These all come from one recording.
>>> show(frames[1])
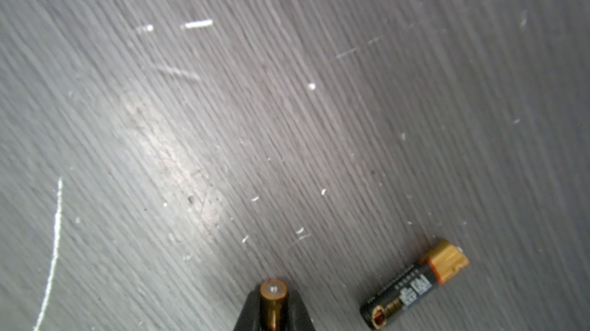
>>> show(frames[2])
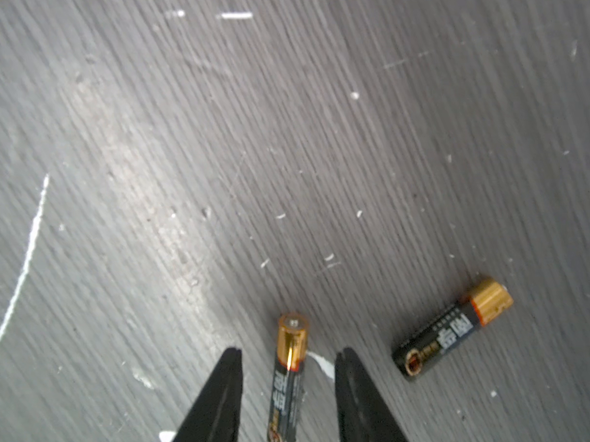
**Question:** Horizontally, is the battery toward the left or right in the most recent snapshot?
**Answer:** Right.

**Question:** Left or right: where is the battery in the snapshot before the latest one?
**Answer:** Right.

